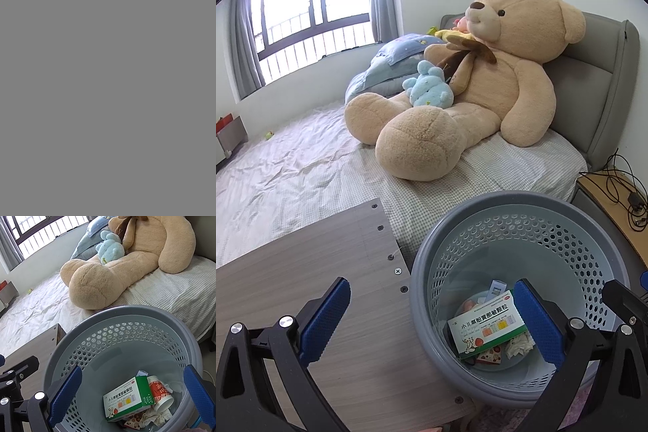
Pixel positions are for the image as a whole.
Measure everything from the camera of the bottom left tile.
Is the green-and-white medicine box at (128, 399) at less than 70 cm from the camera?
yes
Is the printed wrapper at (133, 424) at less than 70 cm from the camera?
yes
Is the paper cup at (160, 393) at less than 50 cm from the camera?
yes
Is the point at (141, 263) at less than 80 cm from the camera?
yes
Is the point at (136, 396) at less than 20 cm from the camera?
no
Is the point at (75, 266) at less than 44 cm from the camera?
no
